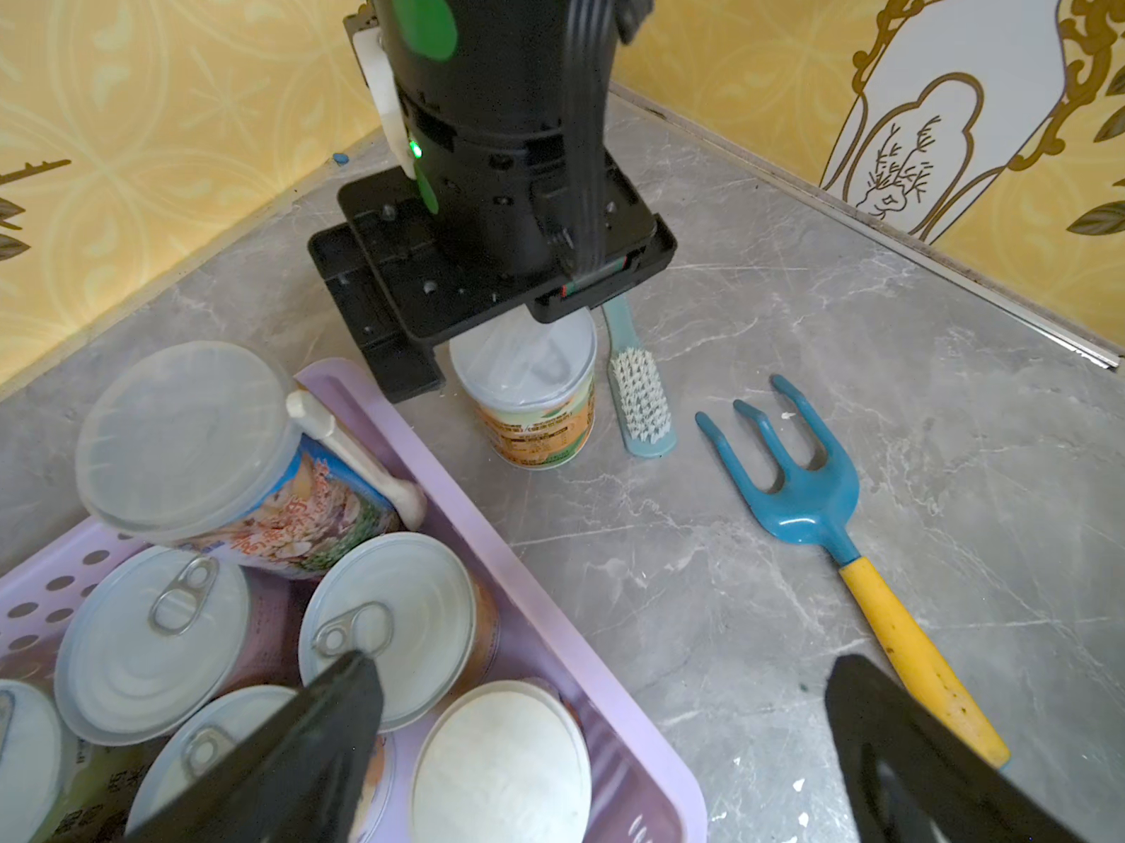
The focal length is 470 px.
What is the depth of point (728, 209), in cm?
40.5
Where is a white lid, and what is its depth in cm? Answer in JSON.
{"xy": [136, 676], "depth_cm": 19.7}
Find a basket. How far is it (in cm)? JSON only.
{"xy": [665, 805], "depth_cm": 17.8}
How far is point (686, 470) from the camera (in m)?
0.305
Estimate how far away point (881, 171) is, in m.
0.431
